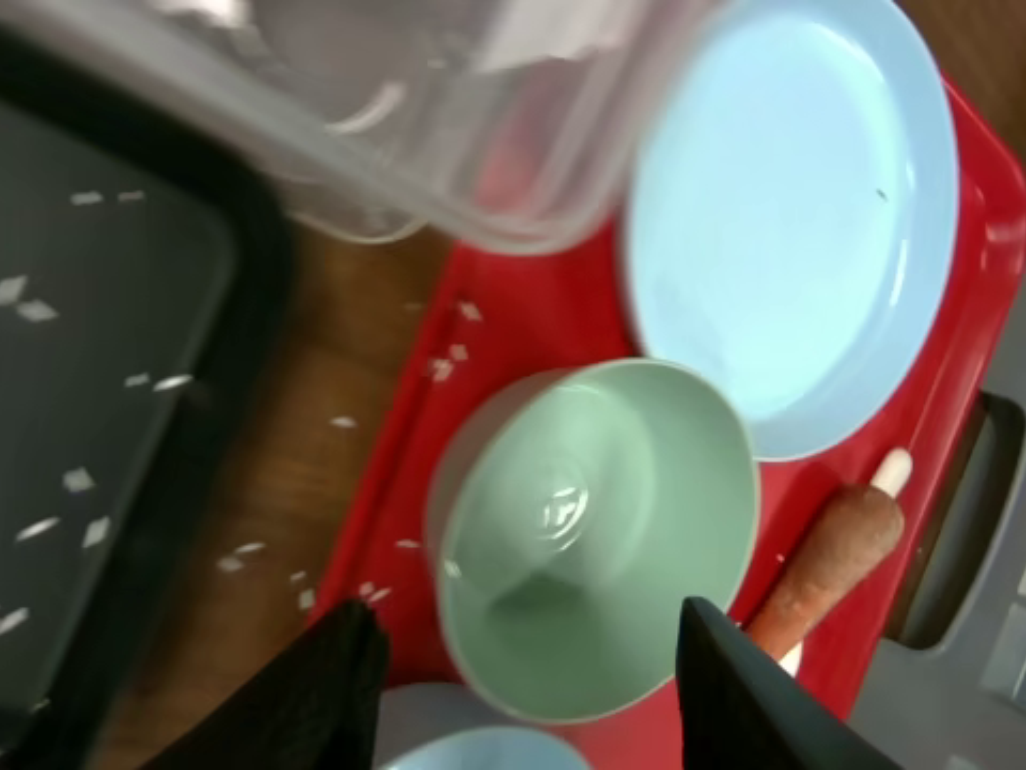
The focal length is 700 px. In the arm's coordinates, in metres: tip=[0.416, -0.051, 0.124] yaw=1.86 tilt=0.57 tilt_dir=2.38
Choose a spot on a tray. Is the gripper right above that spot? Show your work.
Tray: at (533, 313)
Spot straight below the gripper: (313, 424)
Offset right in the image ≈ 0.075 m
Offset up in the image ≈ 0.032 m
Image right, in the arm's axes = (cos(yaw), sin(yaw)) = (cos(1.86), sin(1.86)) = (-0.285, 0.958)
Image up, in the arm's axes = (-sin(yaw), cos(yaw)) = (-0.958, -0.285)
Move = offset right * image right + offset up * image up = 0.075 * (-0.285, 0.958) + 0.032 * (-0.958, -0.285) = (-0.052, 0.063) m
Target = tip + move = (0.416, -0.051) + (-0.052, 0.063) = (0.364, 0.012) m
Distance to move = sqrt((-0.052)^2 + 0.063^2) = 0.082 m
Lined up (within 0.02 m)? 0.082 >= 0.02, so no
